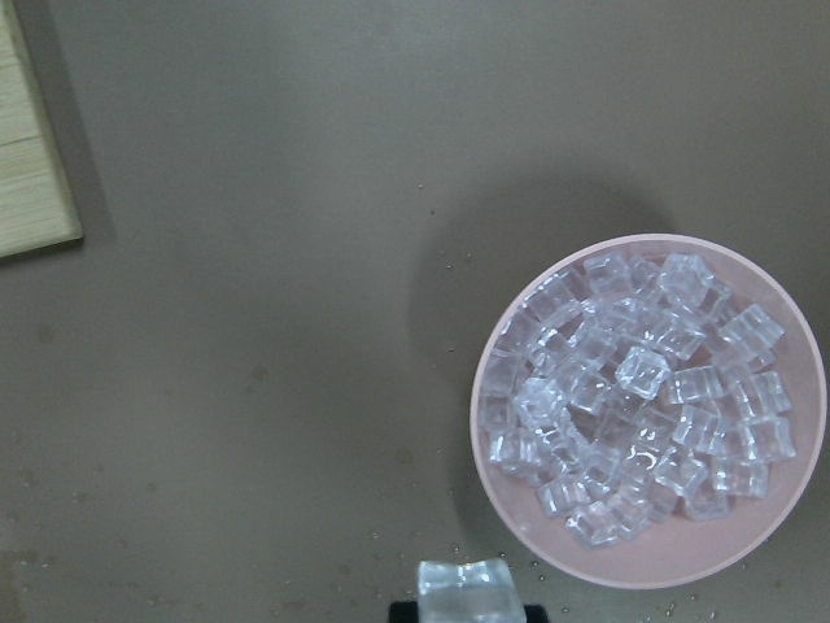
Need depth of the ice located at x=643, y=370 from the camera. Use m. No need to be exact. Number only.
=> 0.37
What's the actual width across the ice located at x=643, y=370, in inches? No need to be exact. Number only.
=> 1
